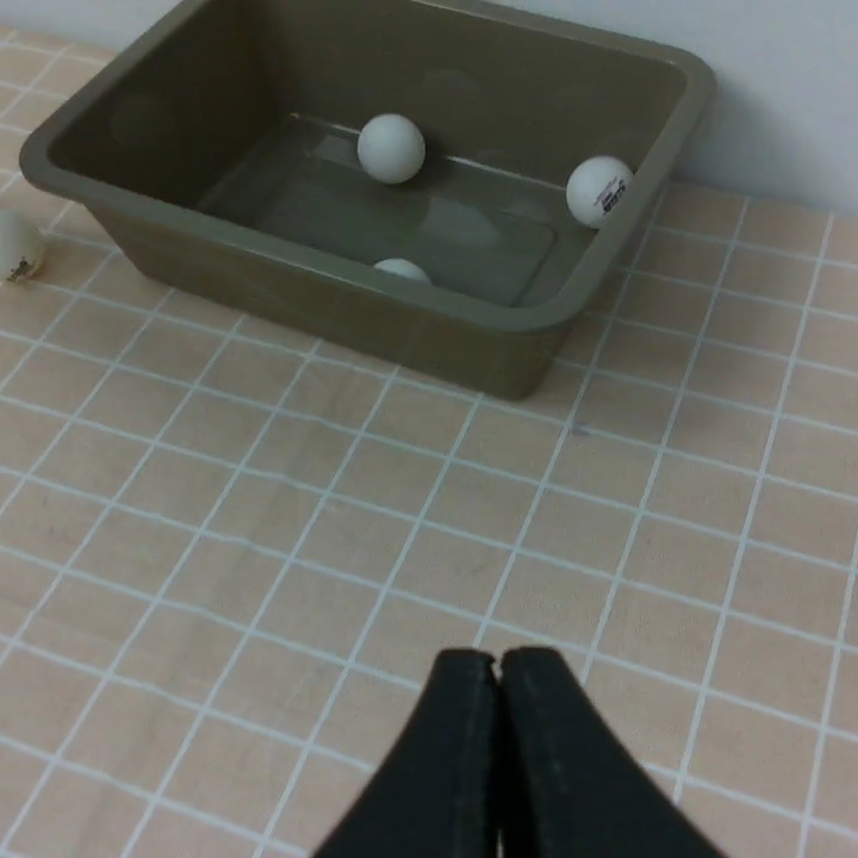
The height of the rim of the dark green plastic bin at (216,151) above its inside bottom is 3.6 inches.
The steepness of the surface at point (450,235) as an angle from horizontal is 1°.
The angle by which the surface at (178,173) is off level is 81°.
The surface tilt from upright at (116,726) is 90°.
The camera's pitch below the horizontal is 50°.
